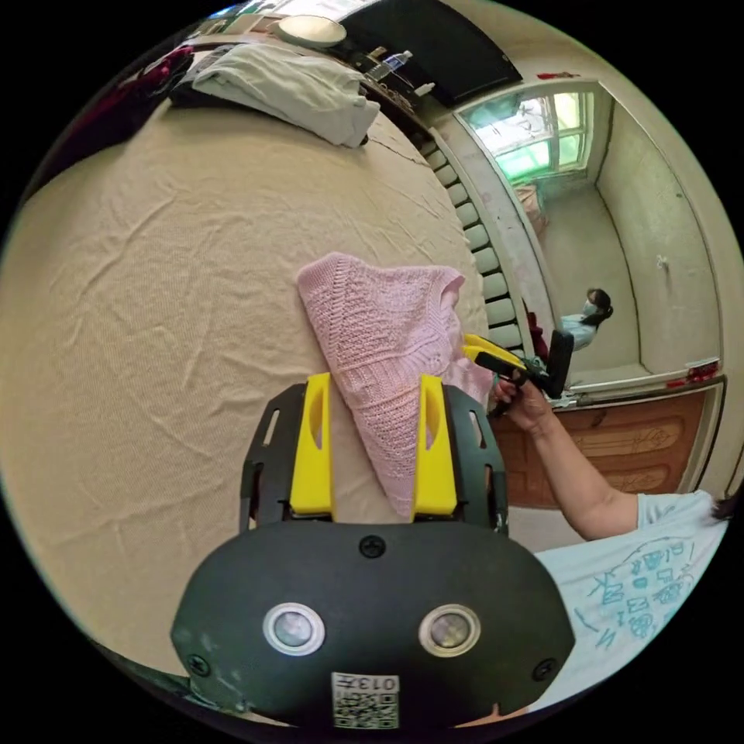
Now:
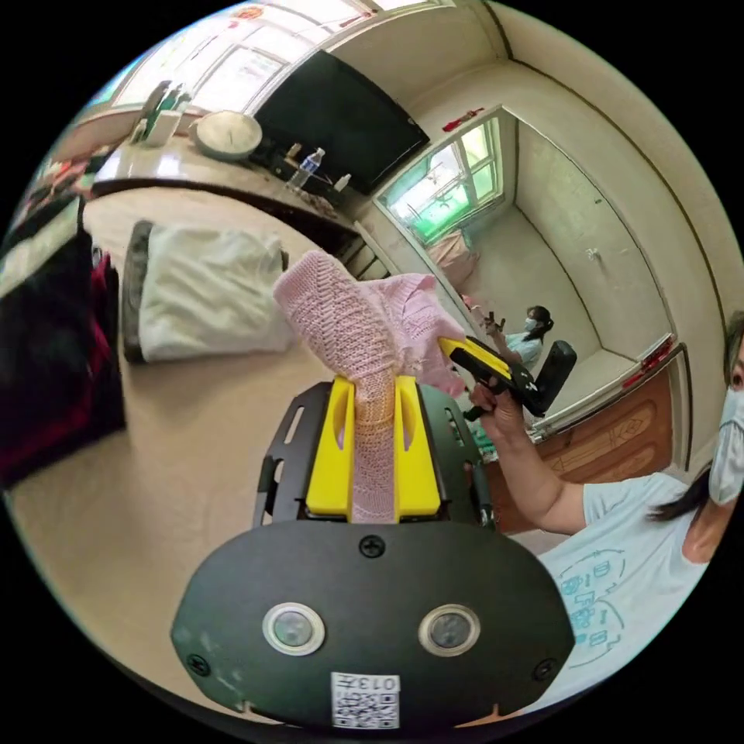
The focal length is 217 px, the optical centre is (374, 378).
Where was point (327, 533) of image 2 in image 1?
on the gripper
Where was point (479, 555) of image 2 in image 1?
on the gripper
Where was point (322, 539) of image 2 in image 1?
on the gripper
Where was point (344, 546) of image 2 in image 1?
on the gripper
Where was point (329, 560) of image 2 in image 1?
on the gripper
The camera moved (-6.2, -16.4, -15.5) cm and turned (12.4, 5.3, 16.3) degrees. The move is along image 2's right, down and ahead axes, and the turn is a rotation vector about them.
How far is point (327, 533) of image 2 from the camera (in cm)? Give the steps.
In image 1: it moves with the camera, so can't triangulate
Depth ~ 4.8 cm
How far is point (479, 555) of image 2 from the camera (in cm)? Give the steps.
In image 1: it moves with the camera, so can't triangulate
Depth ~ 4.2 cm
